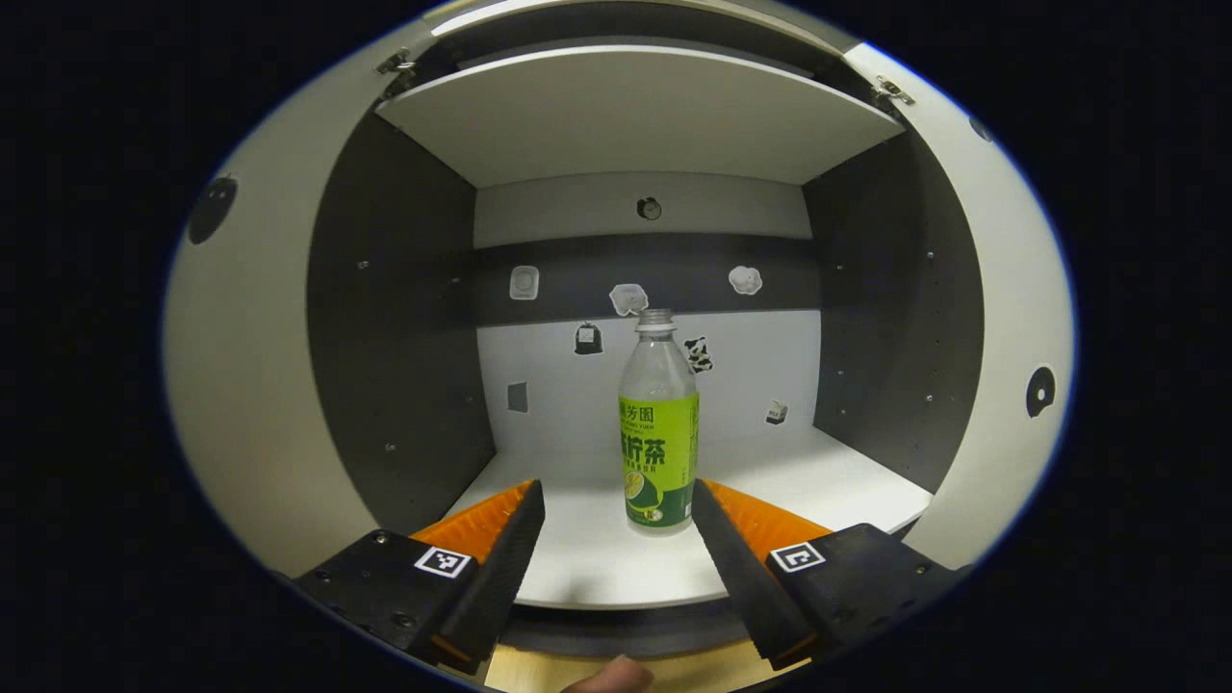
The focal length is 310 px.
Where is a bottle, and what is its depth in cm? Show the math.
Location: (656, 381)
Edges: (620, 421), (698, 421)
Size in the image = 698 − 620 = 78 px
Physical size ≈ 5.7 cm
Depth = focal length × physical size / size in the image = 310 × 5.7 / 78 = 22.7 cm
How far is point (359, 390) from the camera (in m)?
0.158
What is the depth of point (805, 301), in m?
0.384
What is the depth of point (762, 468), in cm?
32.0
